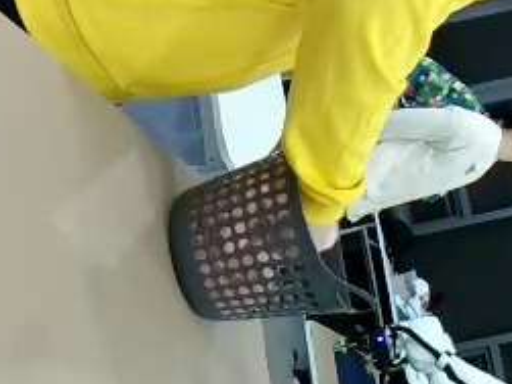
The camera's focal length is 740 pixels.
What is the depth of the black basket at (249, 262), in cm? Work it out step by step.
Actual span ≈ 19.2 cm
Edge pixels: (220, 178), (274, 314)
Span in pixels = √((274 - 220)² + (314 - 178)²) = 146 px
Distance = focal length × actual span / span in pixels = 740 × 19.2 / 146 = 97.3 cm
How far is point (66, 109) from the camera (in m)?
0.757
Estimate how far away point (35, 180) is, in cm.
68.1
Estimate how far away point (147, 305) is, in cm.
87.0
